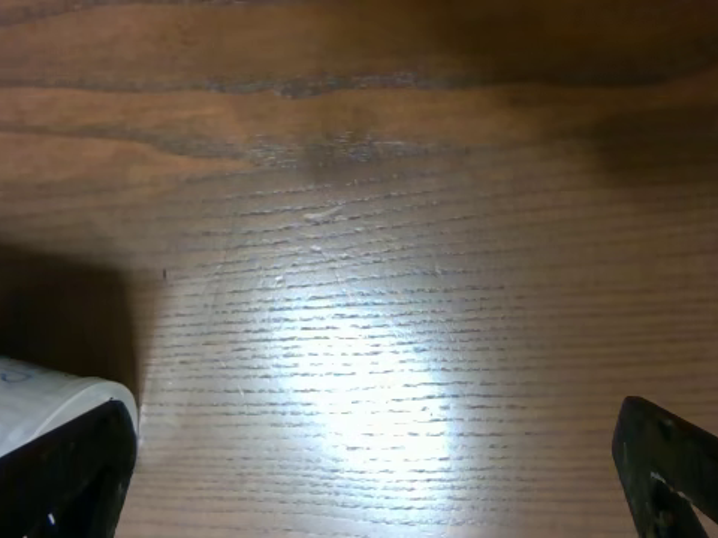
Camera-to-point <534, 372> range?
Answer:
16.6 cm
Point <708, 329>: less than 20 cm from camera?
Answer:
yes
Does point <407, 310> fall at a range of less than 30 cm from the camera?
Answer:
yes
how far away is point <534, 372> from point <708, 329>
Answer:
5.6 cm
Find the distance between point <171, 486> and the camera.
Answer:
20.4 cm
Estimate the camera's range to point <637, 292>.
Answer:
15.3 cm
Point <66, 163> — depth?
Answer:
16.3 cm
